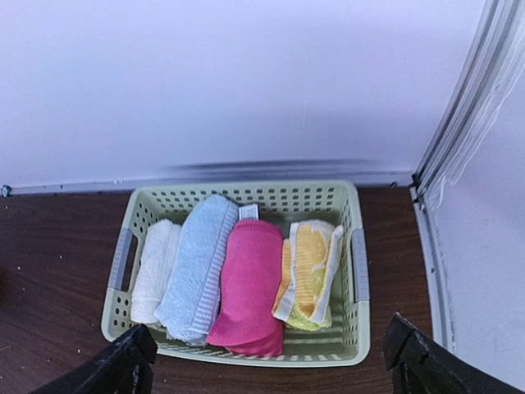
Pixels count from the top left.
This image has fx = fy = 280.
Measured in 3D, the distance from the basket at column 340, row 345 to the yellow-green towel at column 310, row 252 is 13 cm.
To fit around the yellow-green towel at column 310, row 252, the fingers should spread 6 cm.
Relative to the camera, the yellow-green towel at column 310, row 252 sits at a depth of 31 cm.
